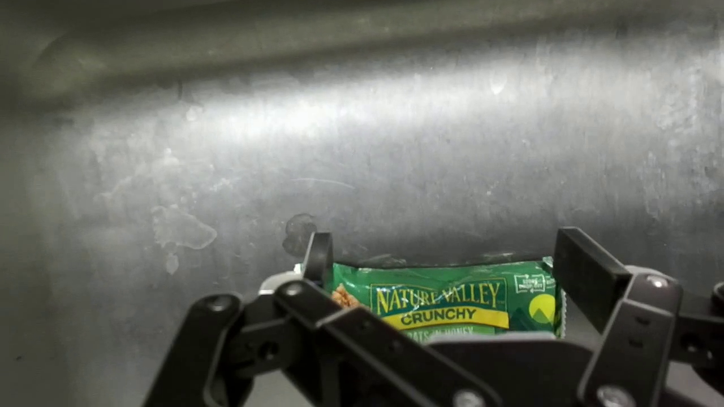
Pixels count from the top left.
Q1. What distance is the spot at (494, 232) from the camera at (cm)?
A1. The camera is 22 cm from the spot at (494, 232).

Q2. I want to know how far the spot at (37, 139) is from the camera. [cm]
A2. It's 20 cm away.

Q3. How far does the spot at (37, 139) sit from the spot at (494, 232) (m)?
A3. Around 0.23 m, point to point.

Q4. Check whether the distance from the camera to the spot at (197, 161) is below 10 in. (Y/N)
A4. Y

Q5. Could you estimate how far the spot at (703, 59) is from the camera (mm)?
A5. 196 mm from the camera.

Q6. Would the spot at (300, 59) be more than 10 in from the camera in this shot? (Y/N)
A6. N

